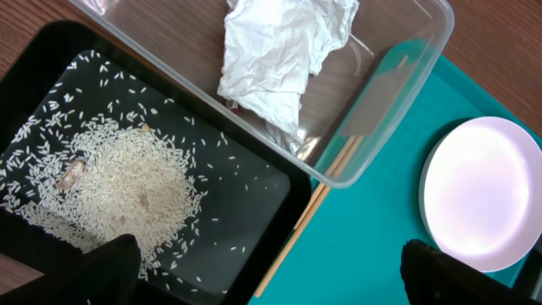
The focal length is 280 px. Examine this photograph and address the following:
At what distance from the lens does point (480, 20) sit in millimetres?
352

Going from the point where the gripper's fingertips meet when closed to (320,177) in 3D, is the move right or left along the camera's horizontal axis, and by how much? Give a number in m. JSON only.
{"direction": "right", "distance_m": 0.036}

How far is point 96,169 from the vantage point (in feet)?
0.842

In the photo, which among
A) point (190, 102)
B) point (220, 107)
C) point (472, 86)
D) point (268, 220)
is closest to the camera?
point (220, 107)

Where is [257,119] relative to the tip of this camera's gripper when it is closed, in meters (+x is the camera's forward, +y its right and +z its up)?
(0.158, -0.014, 0.064)

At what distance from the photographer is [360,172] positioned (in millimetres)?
205

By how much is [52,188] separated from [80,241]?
0.182ft

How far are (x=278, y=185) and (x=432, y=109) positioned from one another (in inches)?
8.46

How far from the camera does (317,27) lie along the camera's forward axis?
25.5 cm

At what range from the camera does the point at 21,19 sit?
9.86 inches

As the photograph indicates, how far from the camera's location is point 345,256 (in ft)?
1.024

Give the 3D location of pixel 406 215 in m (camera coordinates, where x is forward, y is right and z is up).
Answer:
(0.328, 0.160, -0.075)

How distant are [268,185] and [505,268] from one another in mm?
336

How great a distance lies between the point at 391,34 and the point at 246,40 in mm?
156

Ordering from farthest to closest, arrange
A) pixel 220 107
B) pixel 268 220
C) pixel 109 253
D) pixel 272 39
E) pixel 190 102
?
pixel 268 220, pixel 190 102, pixel 272 39, pixel 220 107, pixel 109 253

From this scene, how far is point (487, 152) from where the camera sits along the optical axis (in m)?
0.342

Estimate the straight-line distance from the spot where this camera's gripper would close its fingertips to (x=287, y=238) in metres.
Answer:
0.212

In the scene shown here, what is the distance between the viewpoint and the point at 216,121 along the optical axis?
0.278m

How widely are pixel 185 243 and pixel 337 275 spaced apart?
0.171 meters

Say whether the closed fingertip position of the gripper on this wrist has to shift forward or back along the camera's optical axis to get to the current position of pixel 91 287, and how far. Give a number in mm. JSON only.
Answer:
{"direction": "back", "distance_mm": 25}

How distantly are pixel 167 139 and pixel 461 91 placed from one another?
1.173 feet

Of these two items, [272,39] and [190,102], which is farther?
[190,102]

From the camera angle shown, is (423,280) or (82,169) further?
(82,169)

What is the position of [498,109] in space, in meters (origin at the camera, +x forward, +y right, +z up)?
(0.349, 0.289, 0.056)

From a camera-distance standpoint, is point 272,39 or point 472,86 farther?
point 472,86

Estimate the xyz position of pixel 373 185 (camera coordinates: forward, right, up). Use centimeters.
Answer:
(31.8, 11.6, -3.8)

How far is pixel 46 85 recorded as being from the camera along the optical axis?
0.246 m
